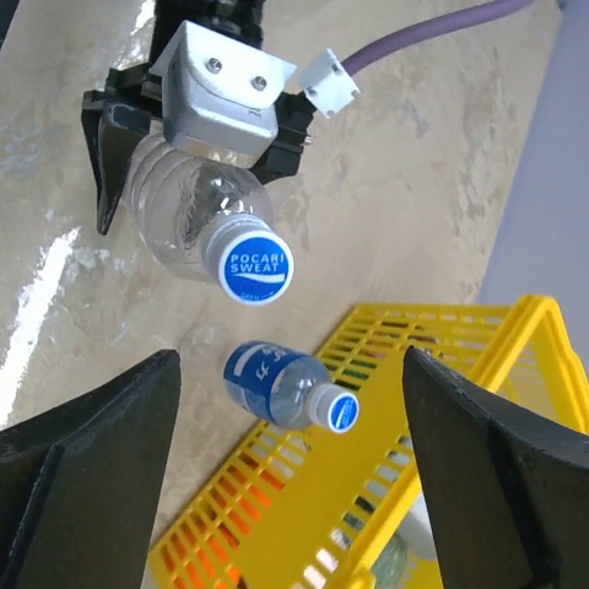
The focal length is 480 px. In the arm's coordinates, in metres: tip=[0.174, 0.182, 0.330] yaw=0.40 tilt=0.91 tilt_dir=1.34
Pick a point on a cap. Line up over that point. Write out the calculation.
Cap: at (248, 258)
Where the gripper would land: (59, 267)
Gap right in the image: about 0.008 m
Gap up in the image: about 0.028 m
Image right, in the arm's axes = (cos(yaw), sin(yaw)) = (cos(0.40), sin(0.40)) = (0.921, 0.389)
Image up, in the arm's axes = (-sin(yaw), cos(yaw)) = (-0.389, 0.921)
Move = gap right * image right + gap up * image up = 0.008 * (0.921, 0.389) + 0.028 * (-0.389, 0.921) = (-0.004, 0.029) m
New position = tip + move = (0.174, 0.182) + (-0.004, 0.029) = (0.170, 0.211) m
Distance to move = sqrt((-0.004)^2 + 0.029^2) = 0.029 m
Already lined up (within 0.02 m)? 0.029 >= 0.02, so no
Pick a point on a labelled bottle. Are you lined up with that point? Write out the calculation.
Labelled bottle: at (282, 385)
Where the gripper would land: (59, 267)
Gap right in the image: about 0.114 m
Gap up in the image: about -0.083 m
Image right, in the arm's axes = (cos(yaw), sin(yaw)) = (cos(0.40), sin(0.40)) = (0.921, 0.389)
Image up, in the arm's axes = (-sin(yaw), cos(yaw)) = (-0.389, 0.921)
Move = gap right * image right + gap up * image up = 0.114 * (0.921, 0.389) + (-0.083) * (-0.389, 0.921) = (0.137, -0.032) m
New position = tip + move = (0.174, 0.182) + (0.137, -0.032) = (0.311, 0.150) m
Distance to move = sqrt(0.137^2 + (-0.032)^2) = 0.141 m
Lined up (within 0.02 m)? 0.141 >= 0.02, so no
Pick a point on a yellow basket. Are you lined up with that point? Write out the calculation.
Yellow basket: at (266, 527)
Where the gripper would land: (59, 267)
Gap right in the image: about 0.122 m
Gap up in the image: about -0.227 m
Image right, in the arm's axes = (cos(yaw), sin(yaw)) = (cos(0.40), sin(0.40)) = (0.921, 0.389)
Image up, in the arm's axes = (-sin(yaw), cos(yaw)) = (-0.389, 0.921)
Move = gap right * image right + gap up * image up = 0.122 * (0.921, 0.389) + (-0.227) * (-0.389, 0.921) = (0.201, -0.162) m
New position = tip + move = (0.174, 0.182) + (0.201, -0.162) = (0.375, 0.020) m
Distance to move = sqrt(0.201^2 + (-0.162)^2) = 0.258 m
Lined up (within 0.02 m)? 0.258 >= 0.02, so no
